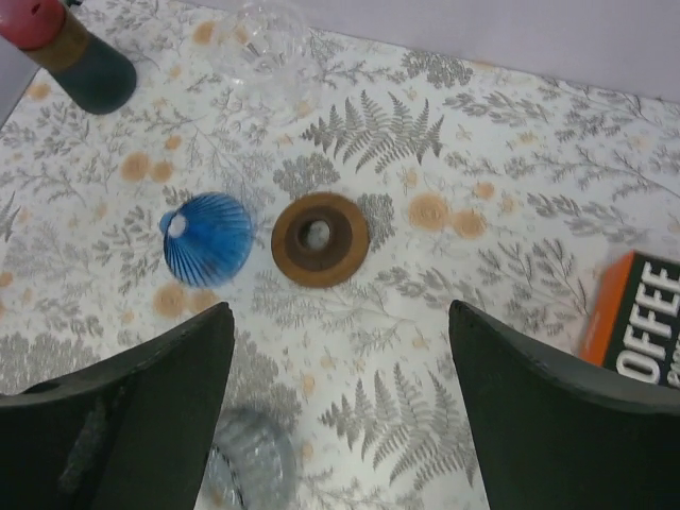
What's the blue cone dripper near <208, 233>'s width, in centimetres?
Looks like 8.8 centimetres.
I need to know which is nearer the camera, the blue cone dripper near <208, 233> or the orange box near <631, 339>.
Closer: the orange box
